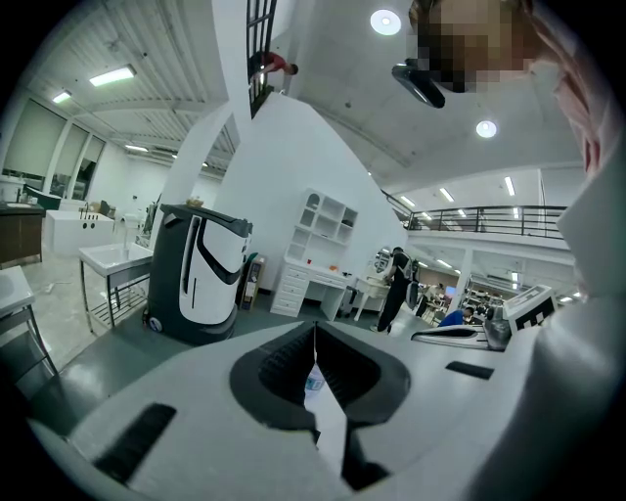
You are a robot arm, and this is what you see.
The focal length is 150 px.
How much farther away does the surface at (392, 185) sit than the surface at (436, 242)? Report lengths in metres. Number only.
2.02

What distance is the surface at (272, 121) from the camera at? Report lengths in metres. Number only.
2.15

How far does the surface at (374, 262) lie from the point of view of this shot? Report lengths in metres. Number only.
2.93

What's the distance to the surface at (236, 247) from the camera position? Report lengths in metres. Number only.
1.03

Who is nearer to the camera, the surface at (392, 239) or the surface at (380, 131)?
surface at (392, 239)

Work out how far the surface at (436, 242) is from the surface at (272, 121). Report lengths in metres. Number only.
5.64

